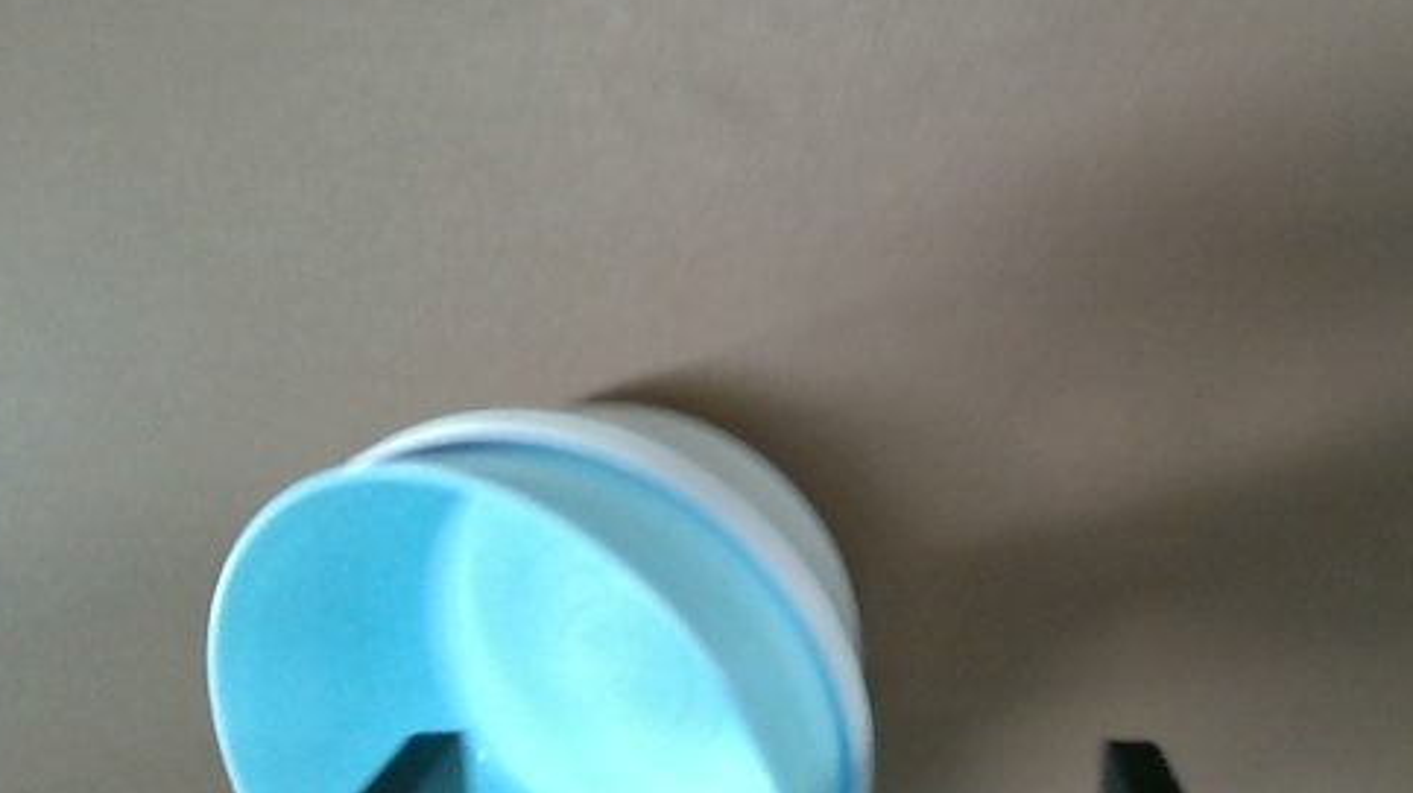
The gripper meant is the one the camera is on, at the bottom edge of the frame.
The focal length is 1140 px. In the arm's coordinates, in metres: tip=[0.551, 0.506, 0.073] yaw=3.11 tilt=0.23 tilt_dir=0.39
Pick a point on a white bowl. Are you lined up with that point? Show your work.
White bowl: pixel (788, 516)
Where the gripper would land: (890, 566)
Offset right in the picture ≈ -0.017 m
Offset up in the picture ≈ 0.014 m
Picture right, in the arm's axes = (cos(yaw), sin(yaw)) = (cos(3.11), sin(3.11)) = (-1.000, 0.032)
Picture up, in the arm's axes = (-sin(yaw), cos(yaw)) = (-0.032, -1.000)
Move = offset right × picture right + offset up × picture up = -0.017 × (-1.000, 0.032) + 0.014 × (-0.032, -1.000) = (0.017, -0.015) m
Target = tip + move = (0.551, 0.506) + (0.017, -0.015) = (0.568, 0.491) m
Length of the move = √(0.017² + (-0.015)²) = 0.023 m
Lined up (within 0.02 m)? 0.023 ≥ 0.02, so no
